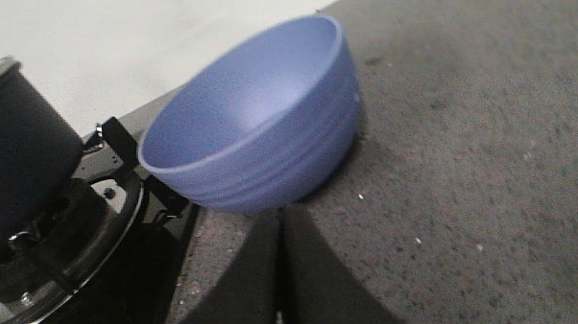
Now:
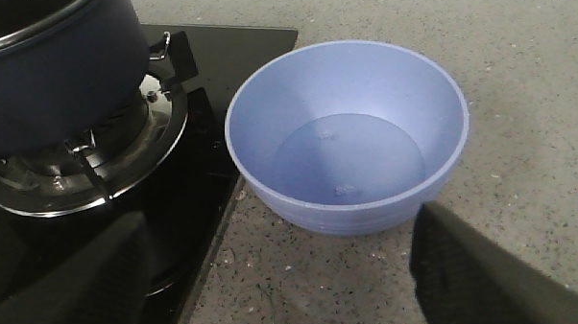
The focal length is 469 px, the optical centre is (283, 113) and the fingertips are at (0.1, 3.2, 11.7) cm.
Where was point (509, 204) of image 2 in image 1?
[446, 107]
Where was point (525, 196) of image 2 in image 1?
[460, 94]
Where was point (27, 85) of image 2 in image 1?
out of view
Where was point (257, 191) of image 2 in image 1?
[175, 183]
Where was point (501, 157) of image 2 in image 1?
[428, 77]
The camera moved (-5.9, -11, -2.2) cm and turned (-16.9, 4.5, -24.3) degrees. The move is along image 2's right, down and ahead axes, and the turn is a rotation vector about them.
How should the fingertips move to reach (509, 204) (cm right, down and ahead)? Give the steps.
In image 1: (446, 107)
Lens distortion: small
Without the rotation = (446, 107) rotated by (16.9, -4.5, 24.3) degrees = (427, 32)
Shift in y = 32 − 204 = -172 px
Pixels from centre = 32 − 113 = -81 px
Depth = (focal length × move down − pixels from centre × move ahead) / shift = (469 × (-11) − (-81) × (-2.2)) / (-172) = (-5159 − 178.2) / (-172) = -5337.2 / (-172) = 31.0 cm
Right of the camera = (x − centre x) × depth / focal length = (509 − 283) × 31.0 / 469 = 14.9 cm
Down from the camera = (y − centre y) × depth / focal length = (204 − 113) × 31.0 / 469 = 6.0 cm
Offset = (right, down, depth) − fingertips = (14.9, 6.0, 31.0) − (0.1, 3.2, 11.7) = (14.8, 2.8, 19.3) cm
Between the fingers? no
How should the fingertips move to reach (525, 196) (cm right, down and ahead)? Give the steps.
In image 1: (460, 94)
Lens distortion: small
Without the rotation = (460, 94) rotated by (16.9, -4.5, 24.3) degrees = (446, 26)
Shift in y = 26 − 196 = -170 px
Pixels from centre = 26 − 113 = -87 px
Depth = (focal length × move down − pixels from centre × move ahead) / shift = (469 × (-11) − (-87) × (-2.2)) / (-170) = (-5159 − 191.4) / (-170) = -5350.4 / (-170) = 31.5 cm
Right of the camera ≈ 16.1 cm
Down from the camera ≈ 5.5 cm
Offset = (right, down, depth) − fingertips = (16.1, 5.5, 31.5) − (0.1, 3.2, 11.7) = (16.0, 2.3, 19.8) cm
Between the fingers? no
